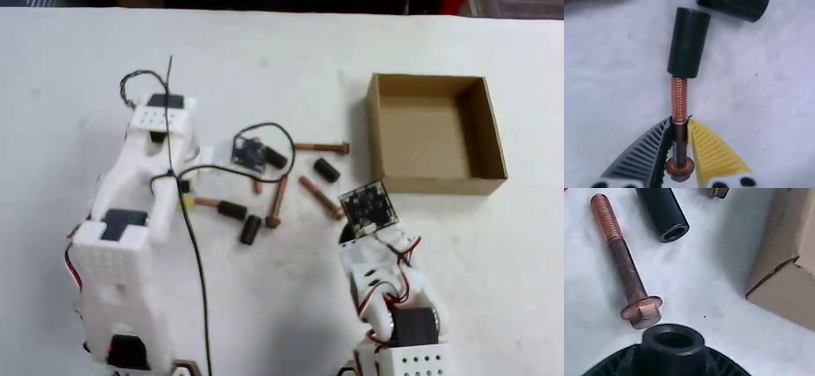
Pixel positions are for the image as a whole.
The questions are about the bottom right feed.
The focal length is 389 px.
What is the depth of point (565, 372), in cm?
17.7
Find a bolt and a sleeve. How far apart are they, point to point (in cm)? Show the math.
Bolt: pixel (625, 261), depth: about 19.4 cm
Sleeve: pixel (663, 205), depth: about 20.3 cm
Offset in the image plane: about 3.5 cm
Depth offset = 20.3 - 19.4 = 0.9 cm
Total distance = sqrt(offset in the image plane^2 + depth offset^2) = sqrt(3.5^2 + 0.9^2) = 3.6 cm
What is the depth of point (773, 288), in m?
0.19
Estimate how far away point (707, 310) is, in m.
0.20
